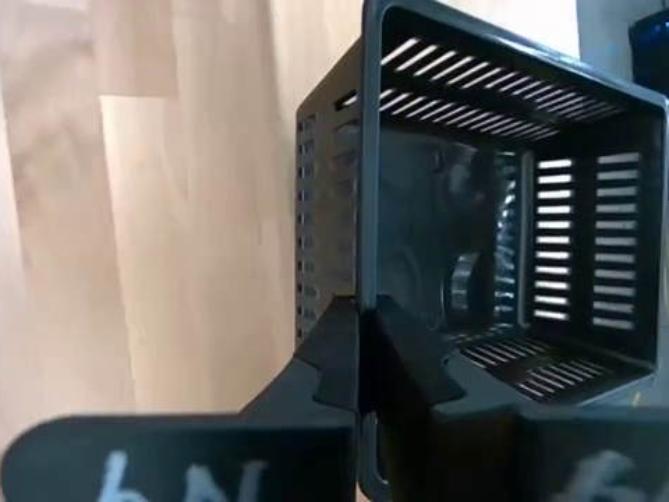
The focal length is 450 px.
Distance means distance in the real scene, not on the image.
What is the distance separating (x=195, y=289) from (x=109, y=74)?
0.138m

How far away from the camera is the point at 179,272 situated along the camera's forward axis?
0.917 ft

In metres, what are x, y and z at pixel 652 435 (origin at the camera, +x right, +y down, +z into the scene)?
(0.025, 0.014, 0.036)

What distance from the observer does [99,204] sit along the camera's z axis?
0.254 metres

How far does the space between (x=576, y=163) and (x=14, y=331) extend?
1.124ft

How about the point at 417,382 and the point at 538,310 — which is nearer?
the point at 417,382

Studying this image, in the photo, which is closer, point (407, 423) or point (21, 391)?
point (407, 423)

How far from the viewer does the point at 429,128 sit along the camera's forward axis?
268 mm

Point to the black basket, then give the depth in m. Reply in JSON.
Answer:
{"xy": [524, 222], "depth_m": 0.311}

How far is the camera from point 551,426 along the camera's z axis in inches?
1.41

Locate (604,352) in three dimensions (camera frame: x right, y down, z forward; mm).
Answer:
(155, 58, 265)

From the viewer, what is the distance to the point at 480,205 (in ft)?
0.970

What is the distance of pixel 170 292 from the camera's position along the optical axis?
10.87 inches

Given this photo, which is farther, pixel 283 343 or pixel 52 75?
pixel 283 343

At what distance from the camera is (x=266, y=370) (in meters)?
0.311

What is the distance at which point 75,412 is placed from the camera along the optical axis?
24.6 cm

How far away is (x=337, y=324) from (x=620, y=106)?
0.231 m

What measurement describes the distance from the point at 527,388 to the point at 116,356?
223 millimetres
